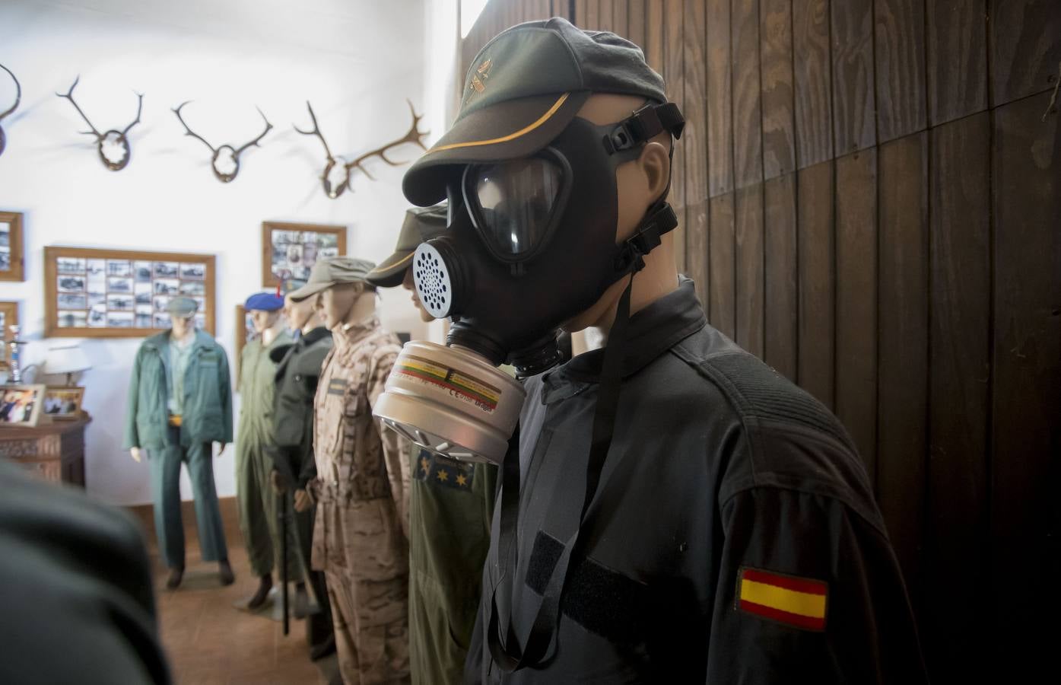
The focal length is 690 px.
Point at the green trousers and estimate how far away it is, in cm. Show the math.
Location: (172, 500)
Endpoints: (172, 427), (203, 560)
Size in pixels = √((203 - 172)² + (560 - 427)²) = 137 px
Actual size ≈ 76.2 cm
Depth = focal length × actual size / size in pixels = 690 × 76.2 / 137 = 383.8 cm
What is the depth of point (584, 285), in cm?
122.1
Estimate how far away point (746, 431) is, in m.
1.081
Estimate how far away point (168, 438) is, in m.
3.812
